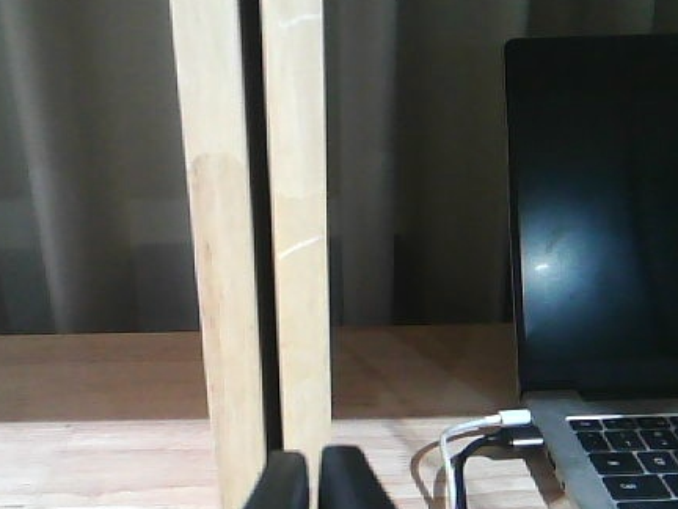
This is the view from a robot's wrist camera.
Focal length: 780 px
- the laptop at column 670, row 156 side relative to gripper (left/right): right
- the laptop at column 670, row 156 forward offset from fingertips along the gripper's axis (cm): 36.5
